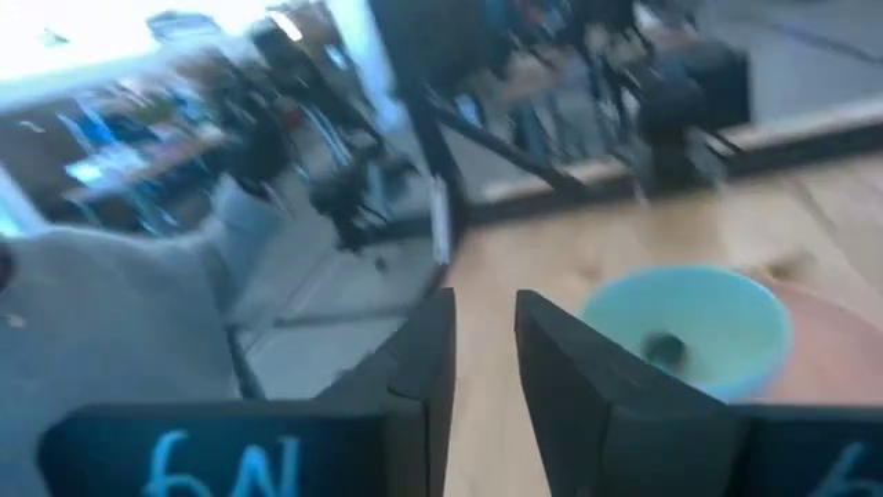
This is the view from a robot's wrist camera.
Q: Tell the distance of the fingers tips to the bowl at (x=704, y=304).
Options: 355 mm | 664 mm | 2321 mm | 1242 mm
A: 355 mm
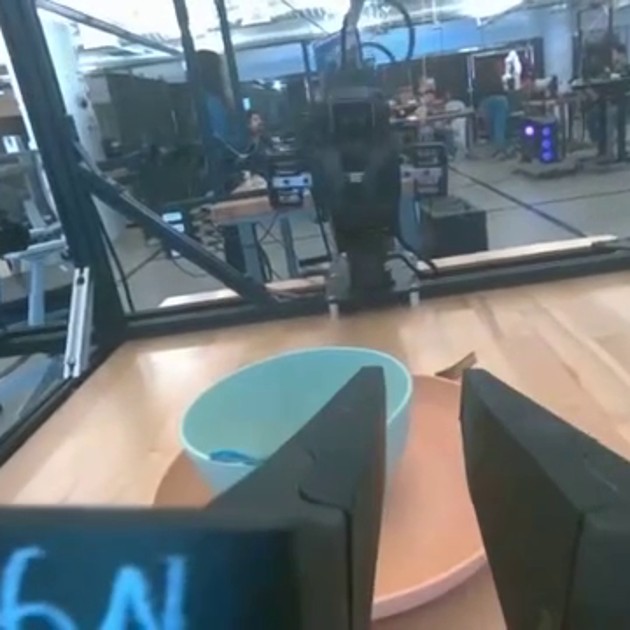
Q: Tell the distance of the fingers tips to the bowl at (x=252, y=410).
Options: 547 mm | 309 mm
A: 309 mm
